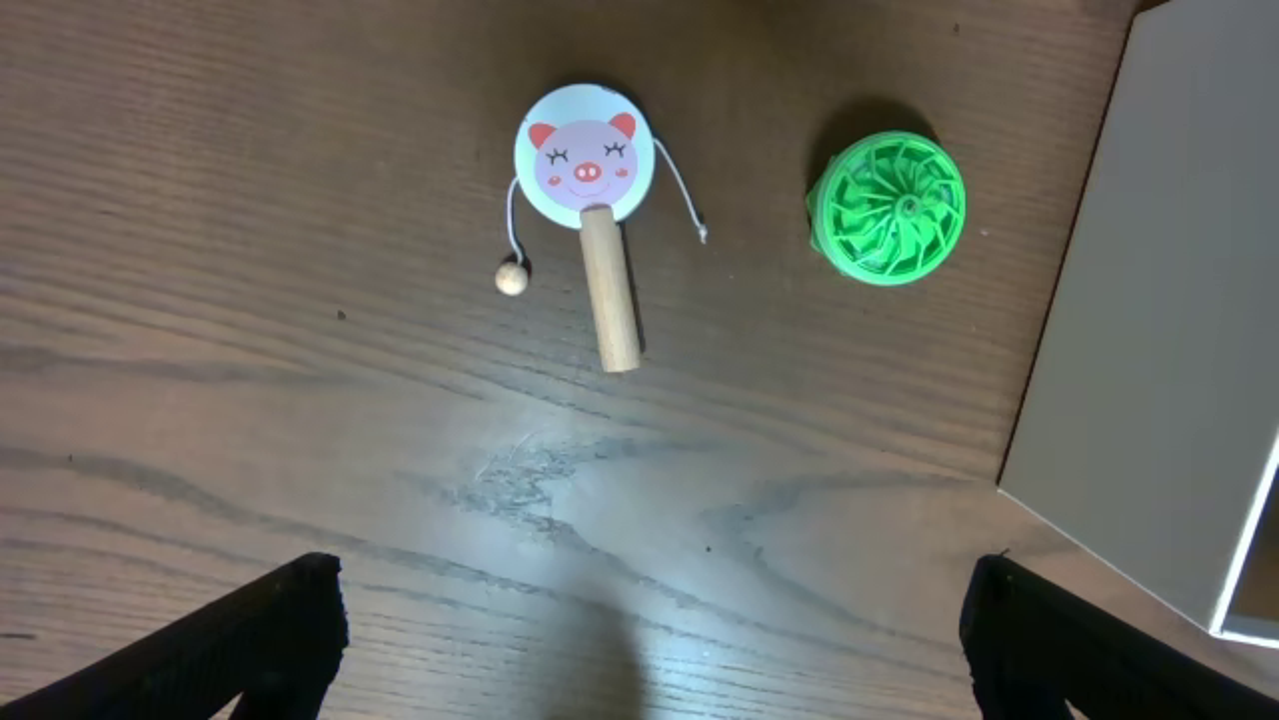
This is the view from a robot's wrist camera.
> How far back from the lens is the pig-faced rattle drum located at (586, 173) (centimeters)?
23.0 centimeters
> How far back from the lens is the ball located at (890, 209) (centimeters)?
21.7 centimeters
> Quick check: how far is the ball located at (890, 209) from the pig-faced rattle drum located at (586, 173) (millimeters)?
105 millimeters
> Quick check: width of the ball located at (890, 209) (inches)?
2.0 inches
